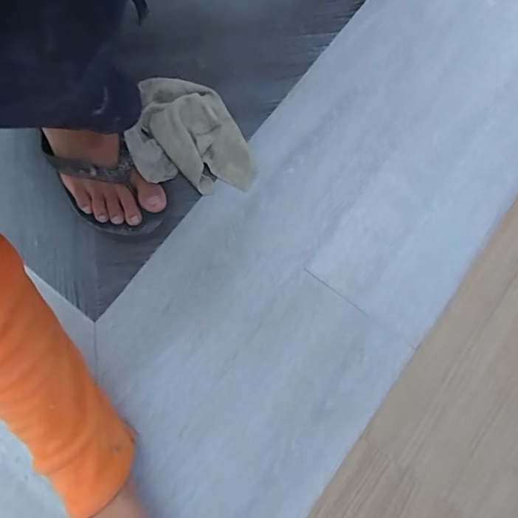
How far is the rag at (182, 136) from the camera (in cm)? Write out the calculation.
Opposite edges: (126, 141), (246, 141)
Real span ≈ 14.6 cm
Span in pixels = 246 - 126 = 120 px
Focal length ≈ 430 px
Depth = focal length * real span / span in pixels = 430 * 14.6 / 120 = 52.3 cm
